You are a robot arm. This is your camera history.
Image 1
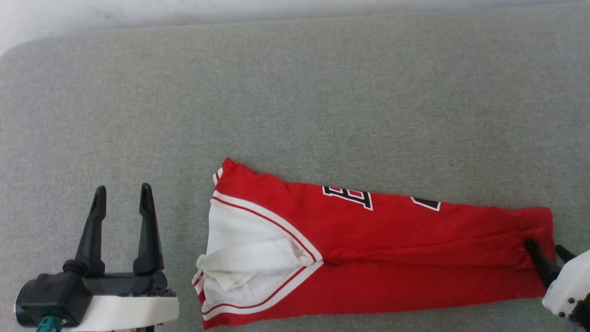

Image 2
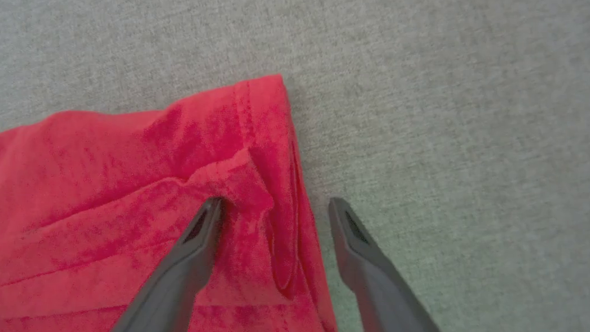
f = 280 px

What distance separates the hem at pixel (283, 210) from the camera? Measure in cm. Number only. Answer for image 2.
9.7

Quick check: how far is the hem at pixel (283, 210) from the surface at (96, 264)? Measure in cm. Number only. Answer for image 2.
7.7

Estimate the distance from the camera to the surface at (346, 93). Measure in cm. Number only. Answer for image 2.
10.7

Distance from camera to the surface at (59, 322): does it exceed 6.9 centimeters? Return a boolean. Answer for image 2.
true

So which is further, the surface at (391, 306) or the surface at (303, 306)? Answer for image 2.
surface at (303, 306)

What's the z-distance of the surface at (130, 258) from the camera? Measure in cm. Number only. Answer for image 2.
10.1

